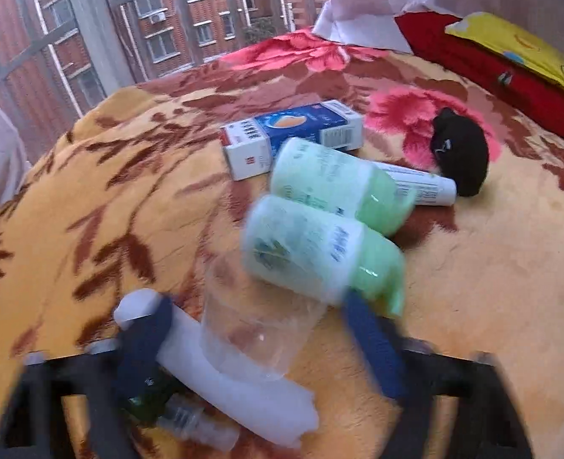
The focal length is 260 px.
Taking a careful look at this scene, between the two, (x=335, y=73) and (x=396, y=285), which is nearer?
(x=396, y=285)

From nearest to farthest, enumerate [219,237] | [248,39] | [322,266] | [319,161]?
1. [322,266]
2. [319,161]
3. [219,237]
4. [248,39]

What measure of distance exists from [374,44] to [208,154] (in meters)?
0.41

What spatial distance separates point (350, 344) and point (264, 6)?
682mm

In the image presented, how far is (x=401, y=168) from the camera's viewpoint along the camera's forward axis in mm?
187

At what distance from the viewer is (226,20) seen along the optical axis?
1.454 feet

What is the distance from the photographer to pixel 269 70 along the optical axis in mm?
359

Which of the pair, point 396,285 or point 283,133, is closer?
point 396,285

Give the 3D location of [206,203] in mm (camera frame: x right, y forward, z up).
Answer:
(-57, 191, 20)

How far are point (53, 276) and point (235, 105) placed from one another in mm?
282

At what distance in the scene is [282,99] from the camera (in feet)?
0.98

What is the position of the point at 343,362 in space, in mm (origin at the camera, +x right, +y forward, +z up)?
(33, 119, -67)

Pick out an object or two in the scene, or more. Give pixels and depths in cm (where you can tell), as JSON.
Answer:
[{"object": "clear plastic cup", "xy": [256, 326]}, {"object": "bed", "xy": [471, 292], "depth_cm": 13.0}]

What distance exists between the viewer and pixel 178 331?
9.9 cm

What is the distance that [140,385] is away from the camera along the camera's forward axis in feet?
0.20

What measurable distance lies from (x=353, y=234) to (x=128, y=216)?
17.6 centimetres

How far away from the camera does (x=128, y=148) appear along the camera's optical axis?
26.4 cm

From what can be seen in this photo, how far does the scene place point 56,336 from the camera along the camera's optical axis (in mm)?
122
